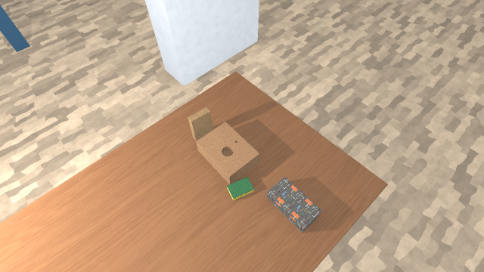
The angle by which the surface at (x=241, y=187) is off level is 0 deg.
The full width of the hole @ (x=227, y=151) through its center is 0.046 m.
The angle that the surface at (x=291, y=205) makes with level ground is 0 deg.
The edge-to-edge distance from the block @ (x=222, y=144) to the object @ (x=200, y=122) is 0.036 m.
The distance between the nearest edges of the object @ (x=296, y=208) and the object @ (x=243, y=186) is 0.054 m.
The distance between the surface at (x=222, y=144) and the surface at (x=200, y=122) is 0.129 m.
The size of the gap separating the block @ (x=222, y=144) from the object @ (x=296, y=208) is 0.128 m.
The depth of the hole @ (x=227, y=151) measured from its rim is 0.025 m.
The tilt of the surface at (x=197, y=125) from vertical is 0 deg.
